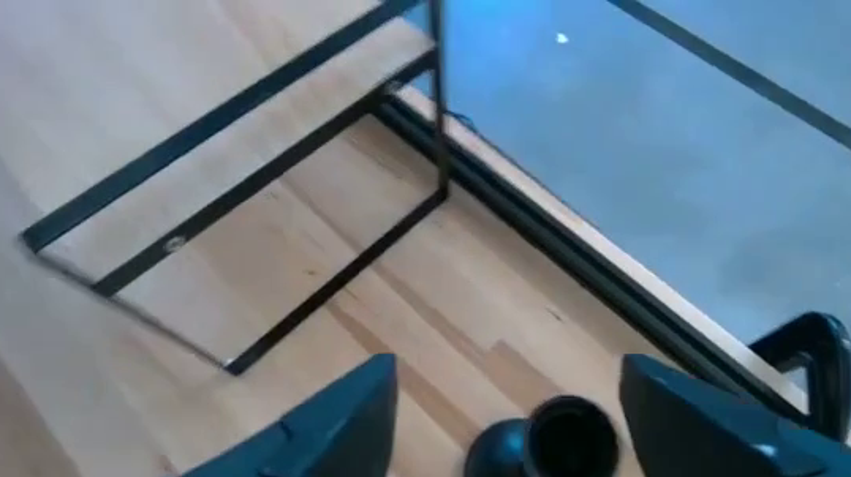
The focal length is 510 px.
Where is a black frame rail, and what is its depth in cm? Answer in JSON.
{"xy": [124, 180], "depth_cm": 19.3}
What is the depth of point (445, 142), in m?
0.346
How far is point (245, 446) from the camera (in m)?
0.066
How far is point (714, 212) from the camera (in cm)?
141.1
